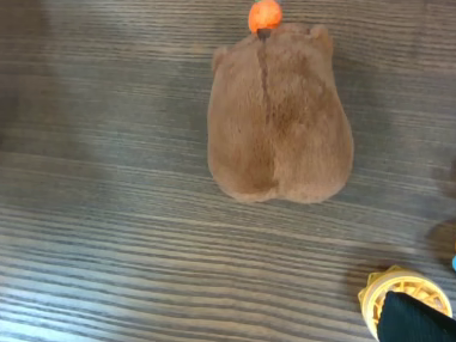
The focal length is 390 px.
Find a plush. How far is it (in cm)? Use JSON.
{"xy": [280, 139], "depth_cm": 19.6}
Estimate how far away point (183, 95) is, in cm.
29.4
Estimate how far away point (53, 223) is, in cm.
31.5
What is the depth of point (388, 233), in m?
0.27
